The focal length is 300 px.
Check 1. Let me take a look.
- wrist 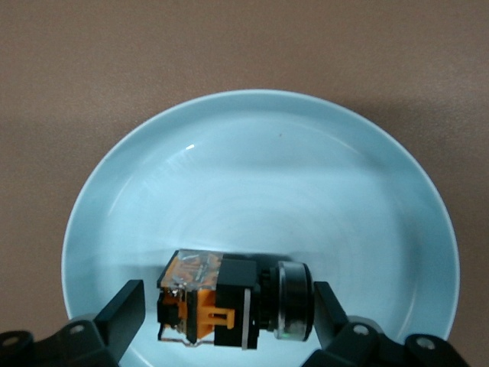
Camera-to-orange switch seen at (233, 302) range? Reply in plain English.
Somewhere near 0.123m.
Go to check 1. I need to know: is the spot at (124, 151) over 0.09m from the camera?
Yes
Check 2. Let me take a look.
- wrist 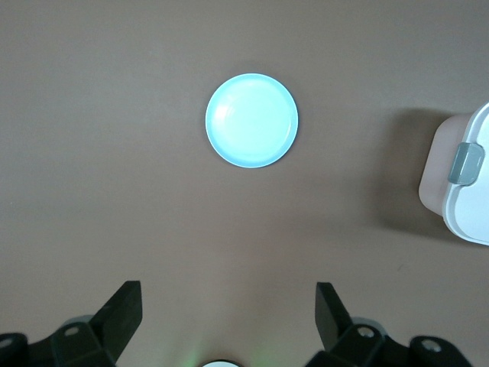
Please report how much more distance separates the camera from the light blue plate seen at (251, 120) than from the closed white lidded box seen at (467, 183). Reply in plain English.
0.144m farther.
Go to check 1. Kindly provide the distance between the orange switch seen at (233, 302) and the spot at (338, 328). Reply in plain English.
That's roughly 0.043m.
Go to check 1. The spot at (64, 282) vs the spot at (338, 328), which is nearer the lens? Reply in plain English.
Pretty sure it's the spot at (338, 328).
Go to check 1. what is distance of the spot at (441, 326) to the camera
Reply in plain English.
About 0.139m from the camera.
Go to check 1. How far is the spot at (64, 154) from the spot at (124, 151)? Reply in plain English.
Straight line: 0.042m.
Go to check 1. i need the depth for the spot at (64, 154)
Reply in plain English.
That's 0.147m.
